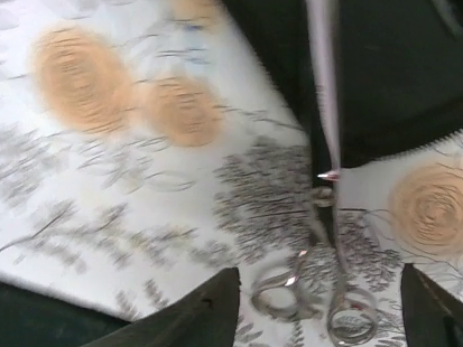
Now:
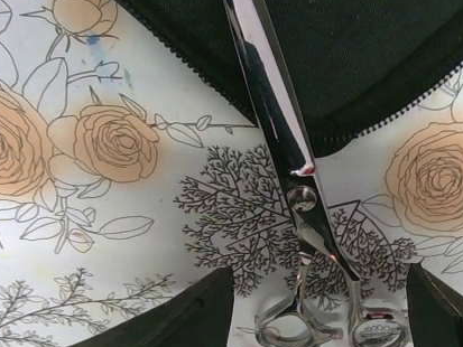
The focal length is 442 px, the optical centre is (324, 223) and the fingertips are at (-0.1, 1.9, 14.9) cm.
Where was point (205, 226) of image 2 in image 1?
[235, 198]
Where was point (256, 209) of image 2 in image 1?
[281, 195]
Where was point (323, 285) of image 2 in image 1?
[317, 271]
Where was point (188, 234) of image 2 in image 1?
[219, 200]
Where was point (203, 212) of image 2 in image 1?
[236, 186]
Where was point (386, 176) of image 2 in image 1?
[391, 196]
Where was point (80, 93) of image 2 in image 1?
[166, 66]
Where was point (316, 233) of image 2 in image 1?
[324, 227]
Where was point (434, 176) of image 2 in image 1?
[430, 206]
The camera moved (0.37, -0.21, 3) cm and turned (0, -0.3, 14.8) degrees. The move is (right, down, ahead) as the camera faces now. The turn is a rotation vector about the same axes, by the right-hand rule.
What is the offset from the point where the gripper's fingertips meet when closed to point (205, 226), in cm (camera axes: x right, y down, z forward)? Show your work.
In image 1: (235, 198)
Lens distortion: small
Without the rotation = (235, 198) rotated by (0, 0.3, -14.8) degrees = (234, 221)
Disparity in x = 234 - 205 = 29 px
Pixels from centre = 234 - 324 = -90 px
Depth = (focal length * move right - pixels from centre * move ahead) / disparity = (442 * 0.37 - (-90) * 3) / 29 = (163.54 - (-270)) / 29 = 433.54 / 29 = 14.9 cm
Right of the camera = (x - centre x) * depth / focal length = (205 - 324) * 14.9 / 442 = -4.0 cm
Down from the camera = (y - centre y) * depth / focal length = (226 - 223) * 14.9 / 442 = 0.1 cm
Offset = (right, down, depth) - fingertips = (-4.0, 0.1, 14.9) - (-0.1, 1.9, 14.9) = (-3.9, -1.8, 0.0) cm
Would the fingertips close on that exact spot? maybe
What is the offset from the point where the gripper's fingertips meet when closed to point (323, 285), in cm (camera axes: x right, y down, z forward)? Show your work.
In image 1: (317, 271)
Lens distortion: small
Without the rotation = (317, 271) rotated by (0, 0.3, -14.8) degrees = (332, 271)
Disparity in y = 271 - 285 = -14 px
Pixels from centre = 271 - 223 = 48 px
Depth = (focal length * move down - pixels from centre * move ahead) / disparity = (442 * (-0.21) - 48 * 3) / (-14) = (-92.82 - 144) / (-14) = -236.82 / (-14) = 16.9 cm
Right of the camera = (x - centre x) * depth / focal length = (323 - 324) * 16.9 / 442 = 0.0 cm
Down from the camera = (y - centre y) * depth / focal length = (285 - 223) * 16.9 / 442 = 2.4 cm
Offset = (right, down, depth) - fingertips = (0.0, 2.4, 16.9) - (-0.1, 1.9, 14.9) = (0.1, 0.5, 2.0) cm
Would the fingertips close on that exact spot? no
